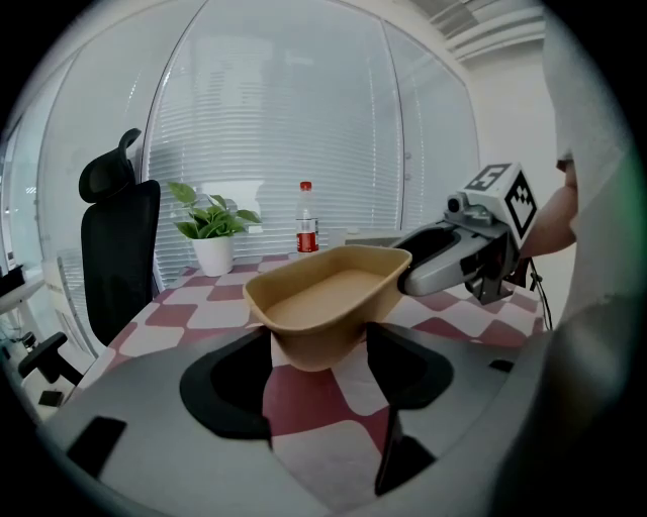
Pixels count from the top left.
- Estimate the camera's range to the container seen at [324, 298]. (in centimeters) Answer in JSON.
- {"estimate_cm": 13.9}
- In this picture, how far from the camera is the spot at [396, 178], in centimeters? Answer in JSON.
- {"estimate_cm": 63.0}
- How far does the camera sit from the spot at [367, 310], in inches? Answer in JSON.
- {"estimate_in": 3.8}
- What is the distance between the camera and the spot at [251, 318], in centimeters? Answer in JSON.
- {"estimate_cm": 19.4}
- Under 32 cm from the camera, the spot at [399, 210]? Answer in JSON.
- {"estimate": false}
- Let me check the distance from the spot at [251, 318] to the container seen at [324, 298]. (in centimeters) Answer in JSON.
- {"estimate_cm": 12.4}
